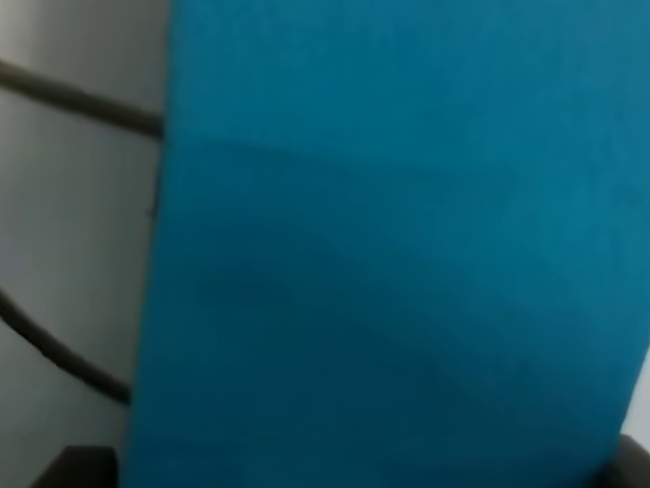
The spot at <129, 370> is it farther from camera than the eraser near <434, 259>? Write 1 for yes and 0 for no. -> 1
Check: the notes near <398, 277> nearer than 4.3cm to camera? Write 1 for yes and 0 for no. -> 0
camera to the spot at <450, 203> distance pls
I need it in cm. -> Approximately 10.3cm.
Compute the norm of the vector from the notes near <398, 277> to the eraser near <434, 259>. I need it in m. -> Approximately 0.004m.
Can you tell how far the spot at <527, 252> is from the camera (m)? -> Approximately 0.105m.
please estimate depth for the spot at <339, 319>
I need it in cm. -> Approximately 10.5cm.
